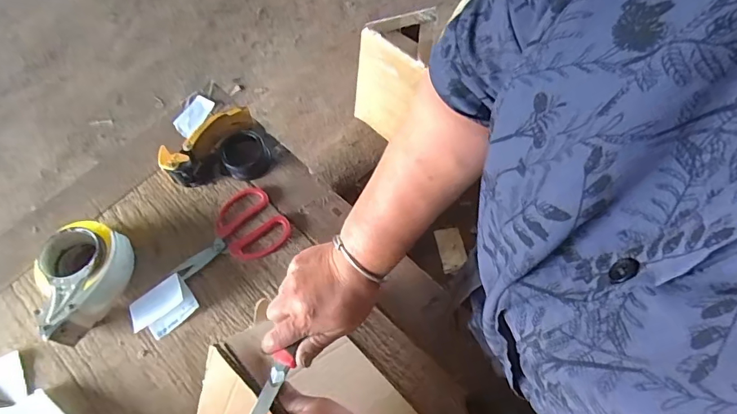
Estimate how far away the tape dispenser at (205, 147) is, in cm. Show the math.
Edges: (158, 164), (258, 139)
True size ≈ 17.2 cm
Apparent size = √((258 − 158)² + (164 − 139)²) = 103 px
Focal length ≈ 450 px
Distance from the camera = focal length × true size / apparent size = 450 × 17.2 / 103 = 75.1 cm
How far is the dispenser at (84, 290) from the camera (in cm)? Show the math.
Edges: (74, 221), (74, 345)
True size ≈ 17.8 cm
Apparent size = 345 − 221 = 124 px
Distance from the camera = focal length × true size / apparent size = 450 × 17.8 / 124 = 64.6 cm
